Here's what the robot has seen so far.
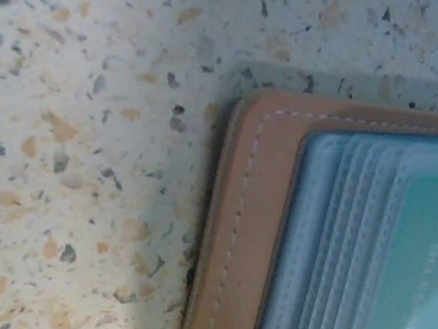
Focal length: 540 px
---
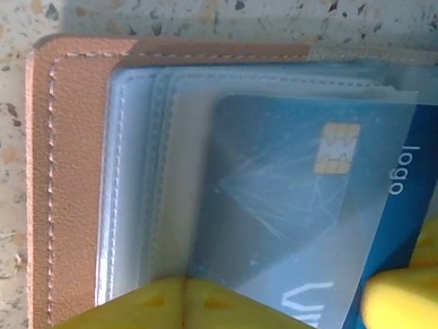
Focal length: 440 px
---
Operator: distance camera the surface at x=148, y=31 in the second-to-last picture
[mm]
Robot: I'd estimate 68 mm.
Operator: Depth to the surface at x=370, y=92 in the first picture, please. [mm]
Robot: I'd say 96 mm.
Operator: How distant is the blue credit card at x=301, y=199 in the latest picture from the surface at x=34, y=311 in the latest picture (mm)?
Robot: 60 mm or so.
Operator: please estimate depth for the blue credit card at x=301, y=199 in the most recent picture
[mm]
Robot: It's roughly 100 mm from the lens.
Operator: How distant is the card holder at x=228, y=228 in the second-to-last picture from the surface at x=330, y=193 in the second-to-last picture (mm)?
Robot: Roughly 16 mm.
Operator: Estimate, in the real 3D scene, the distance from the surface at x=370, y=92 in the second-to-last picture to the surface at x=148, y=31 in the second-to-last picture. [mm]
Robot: Approximately 46 mm.
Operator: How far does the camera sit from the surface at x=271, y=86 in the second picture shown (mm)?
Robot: Looks like 88 mm.
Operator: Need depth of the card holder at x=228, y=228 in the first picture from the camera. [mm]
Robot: 79 mm or so.
